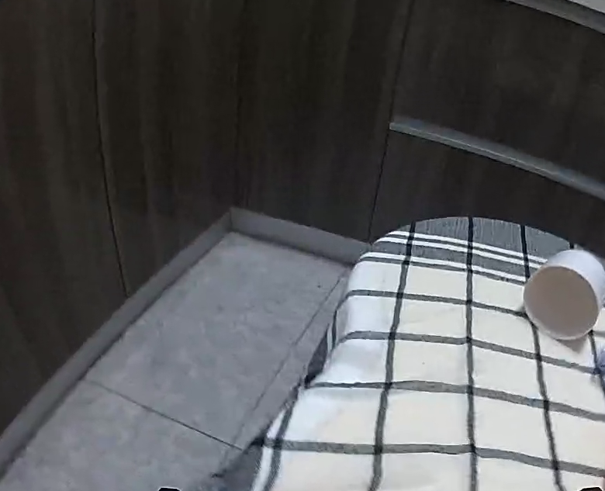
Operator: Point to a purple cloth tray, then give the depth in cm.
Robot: Can't see any purple cloth tray
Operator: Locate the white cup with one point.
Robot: x=567, y=303
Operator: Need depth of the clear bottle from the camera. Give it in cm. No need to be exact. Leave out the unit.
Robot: Not visible
